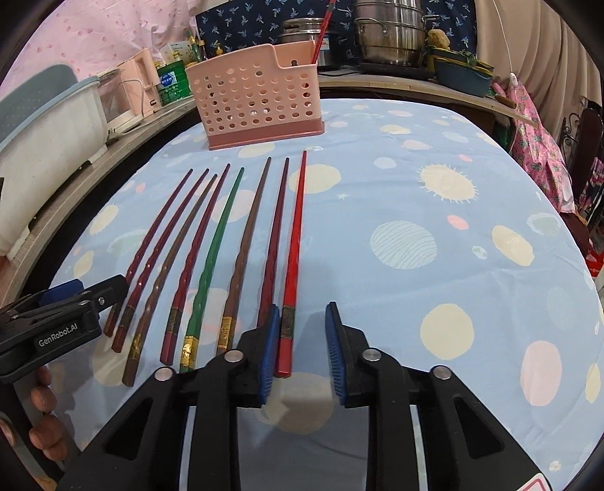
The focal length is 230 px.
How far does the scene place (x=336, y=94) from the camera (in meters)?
0.557

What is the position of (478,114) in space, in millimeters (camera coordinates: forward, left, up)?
(528, -605, 482)

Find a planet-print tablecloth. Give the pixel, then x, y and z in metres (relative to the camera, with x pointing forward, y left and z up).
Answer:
(433, 286), at (0.130, -0.082, -0.021)

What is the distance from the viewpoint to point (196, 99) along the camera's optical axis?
0.871 feet

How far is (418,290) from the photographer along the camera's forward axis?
13.0 centimetres

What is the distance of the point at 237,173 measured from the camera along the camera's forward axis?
0.254m

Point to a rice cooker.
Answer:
[302,34]

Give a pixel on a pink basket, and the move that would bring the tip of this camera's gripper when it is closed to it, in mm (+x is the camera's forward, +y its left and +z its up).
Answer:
(261, 101), offset (138, 59, 244)

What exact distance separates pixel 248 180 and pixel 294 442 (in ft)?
0.768

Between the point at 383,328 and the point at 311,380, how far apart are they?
48 mm

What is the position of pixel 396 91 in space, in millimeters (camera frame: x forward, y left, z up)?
(507, -263, 459)

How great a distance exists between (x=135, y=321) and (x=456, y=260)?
0.241 meters

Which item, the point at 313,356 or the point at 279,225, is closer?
the point at 313,356

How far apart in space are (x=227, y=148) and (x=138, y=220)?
0.169 meters

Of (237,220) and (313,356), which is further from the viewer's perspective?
(237,220)

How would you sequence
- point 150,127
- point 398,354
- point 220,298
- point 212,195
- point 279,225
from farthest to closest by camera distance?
1. point 150,127
2. point 212,195
3. point 279,225
4. point 220,298
5. point 398,354

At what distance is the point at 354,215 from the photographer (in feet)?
0.593

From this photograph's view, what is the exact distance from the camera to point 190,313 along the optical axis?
0.460 feet

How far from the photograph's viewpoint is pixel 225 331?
0.128 meters

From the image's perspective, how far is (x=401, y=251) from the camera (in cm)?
15.2
